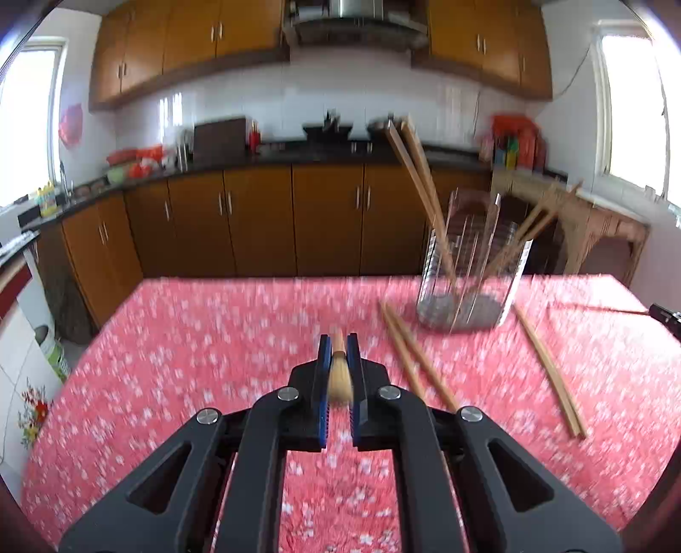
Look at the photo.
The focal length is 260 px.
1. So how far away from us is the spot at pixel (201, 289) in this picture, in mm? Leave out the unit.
399
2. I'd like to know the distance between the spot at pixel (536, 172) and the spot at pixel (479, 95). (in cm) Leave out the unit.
76.3
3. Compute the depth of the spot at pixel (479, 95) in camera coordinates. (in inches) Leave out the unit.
59.3
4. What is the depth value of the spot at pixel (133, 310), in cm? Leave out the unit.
33.0
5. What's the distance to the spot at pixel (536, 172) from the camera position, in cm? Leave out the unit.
148.4
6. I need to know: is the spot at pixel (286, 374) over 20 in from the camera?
No.
